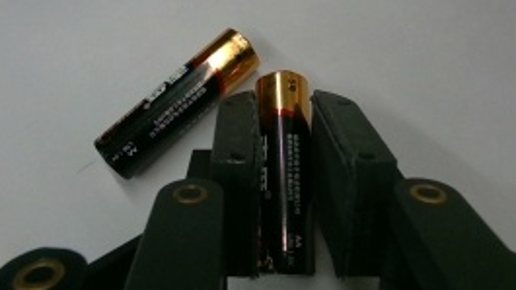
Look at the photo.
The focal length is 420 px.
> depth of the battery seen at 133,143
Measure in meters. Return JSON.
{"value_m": 0.107}
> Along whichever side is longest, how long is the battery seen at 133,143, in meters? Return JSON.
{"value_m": 0.047}
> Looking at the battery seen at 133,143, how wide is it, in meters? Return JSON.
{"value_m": 0.013}
